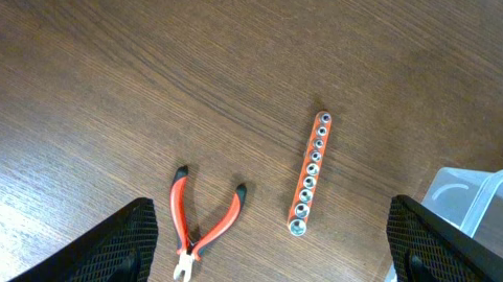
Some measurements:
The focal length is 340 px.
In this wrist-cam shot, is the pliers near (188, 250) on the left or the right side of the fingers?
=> left
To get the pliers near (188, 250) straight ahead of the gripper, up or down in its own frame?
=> down
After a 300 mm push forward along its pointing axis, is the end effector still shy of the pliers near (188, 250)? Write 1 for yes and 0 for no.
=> 0
